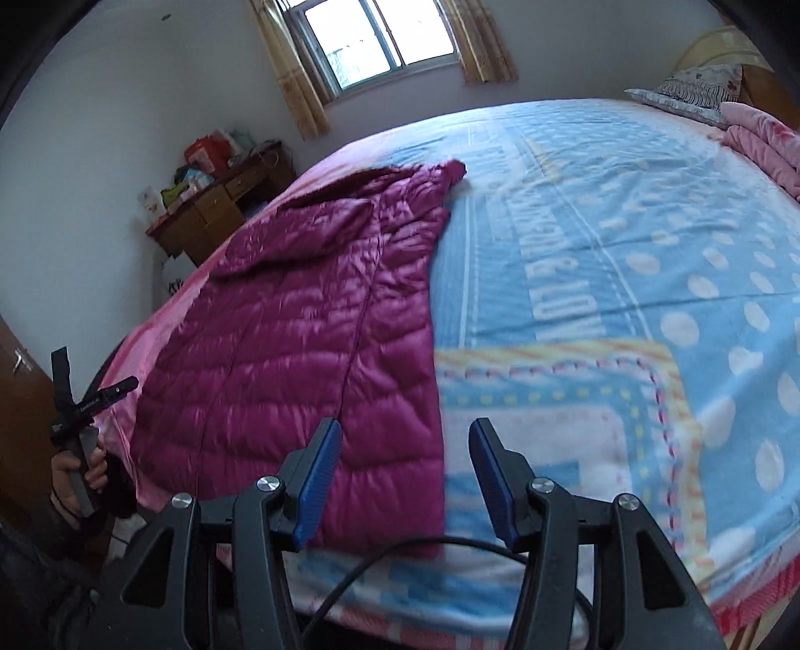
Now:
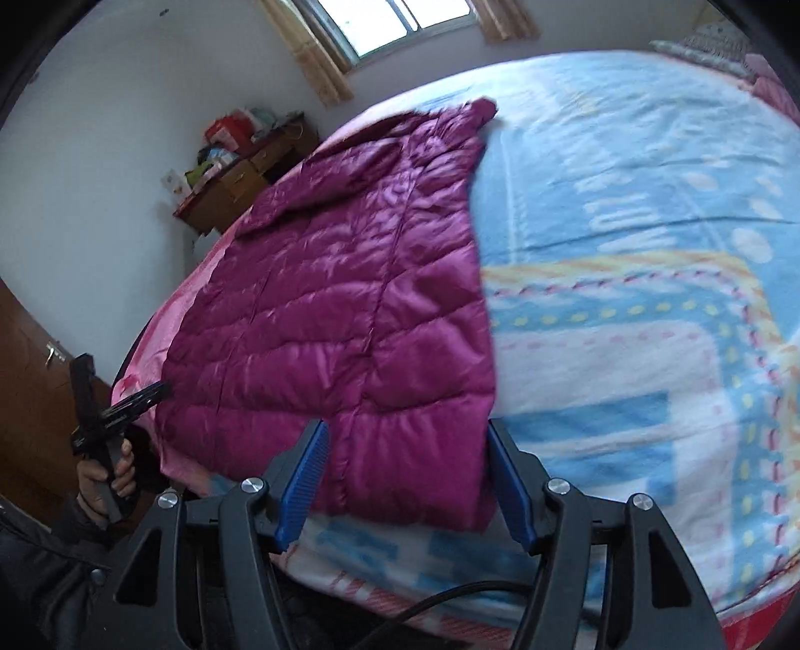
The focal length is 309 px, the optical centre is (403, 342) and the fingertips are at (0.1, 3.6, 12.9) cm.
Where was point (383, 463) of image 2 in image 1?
[355, 509]
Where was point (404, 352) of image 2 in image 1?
[369, 421]
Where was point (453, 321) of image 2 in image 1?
[409, 398]
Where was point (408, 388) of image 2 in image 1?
[373, 452]
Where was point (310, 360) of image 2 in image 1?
[289, 421]
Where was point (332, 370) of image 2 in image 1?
[308, 431]
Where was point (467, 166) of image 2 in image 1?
[431, 240]
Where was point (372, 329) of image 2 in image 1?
[341, 397]
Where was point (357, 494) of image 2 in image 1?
[334, 533]
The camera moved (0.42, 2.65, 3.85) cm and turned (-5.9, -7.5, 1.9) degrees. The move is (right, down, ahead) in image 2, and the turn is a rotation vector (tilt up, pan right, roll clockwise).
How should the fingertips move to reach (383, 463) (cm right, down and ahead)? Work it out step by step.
Same point in image 1: (355, 509)
Lens distortion: too large to triangulate
Depth by eye ≈ 11.8 cm
Right of the camera ≈ -0.8 cm
Down from the camera ≈ 4.9 cm
Offset = (right, down, depth) − fingertips = (-0.8, 4.9, 11.8) − (0.1, 3.6, 12.9) = (-0.9, 1.3, -1.1) cm
Between the fingers? yes
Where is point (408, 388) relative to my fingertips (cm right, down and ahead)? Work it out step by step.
Same point in image 1: (373, 452)
Lens distortion: too large to triangulate
Depth by eye ≈ 13.3 cm
Right of the camera = (x − centre x) × depth ÷ focal length = (408 − 403) × 13.3 ÷ 309 = 0.2 cm
Down from the camera = (y − centre y) × depth ÷ focal length = (388 − 342) × 13.3 ÷ 309 = 2.0 cm
Offset = (right, down, depth) − fingertips = (0.2, 2.0, 13.3) − (0.1, 3.6, 12.9) = (0.1, -1.6, 0.4) cm
Between the fingers? maybe
